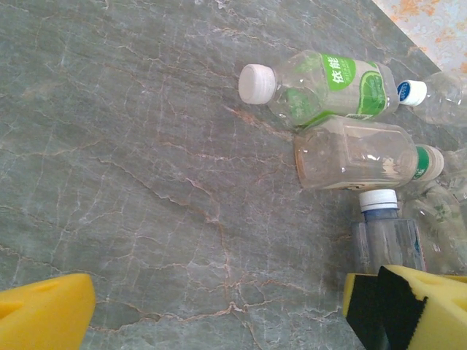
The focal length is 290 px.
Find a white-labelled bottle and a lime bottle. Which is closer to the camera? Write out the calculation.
White-labelled bottle: pixel (436, 98), depth ≈ 35.4 cm
Lime bottle: pixel (315, 85), depth ≈ 23.7 cm
Compare the depths: 23.7 < 35.4
Closer to the camera: lime bottle
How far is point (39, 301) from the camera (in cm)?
7.3
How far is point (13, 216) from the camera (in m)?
0.175
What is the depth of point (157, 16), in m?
0.254
